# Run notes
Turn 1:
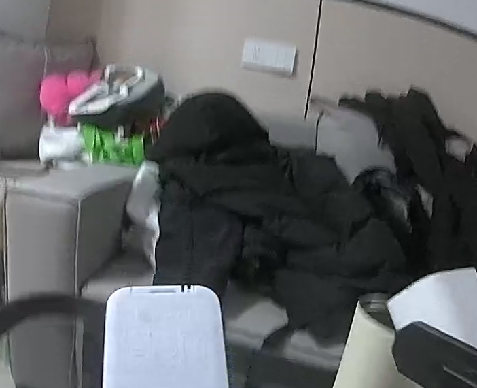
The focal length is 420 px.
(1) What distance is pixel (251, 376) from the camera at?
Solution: Roughly 437 mm
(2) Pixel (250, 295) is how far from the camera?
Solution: Roughly 824 mm
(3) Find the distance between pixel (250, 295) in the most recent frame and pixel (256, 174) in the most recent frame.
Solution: Roughly 323 mm
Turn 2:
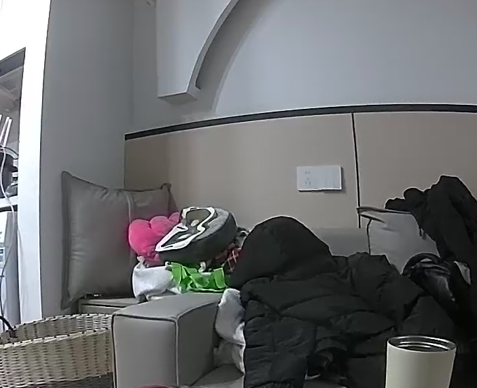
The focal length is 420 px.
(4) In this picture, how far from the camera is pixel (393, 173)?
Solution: Roughly 1500 mm
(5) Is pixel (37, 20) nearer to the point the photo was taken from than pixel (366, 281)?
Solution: No
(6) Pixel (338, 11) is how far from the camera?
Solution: Roughly 1694 mm
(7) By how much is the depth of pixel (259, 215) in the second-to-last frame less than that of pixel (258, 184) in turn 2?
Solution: 776 mm
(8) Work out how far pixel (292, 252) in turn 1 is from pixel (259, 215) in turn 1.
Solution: Roughly 110 mm
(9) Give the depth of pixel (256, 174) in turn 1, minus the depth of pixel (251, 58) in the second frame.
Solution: -785 mm
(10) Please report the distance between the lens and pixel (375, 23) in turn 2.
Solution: Roughly 1628 mm
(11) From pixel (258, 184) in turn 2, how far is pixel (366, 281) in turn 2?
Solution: Roughly 715 mm
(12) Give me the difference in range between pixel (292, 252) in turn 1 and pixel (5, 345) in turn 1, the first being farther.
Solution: Roughly 463 mm
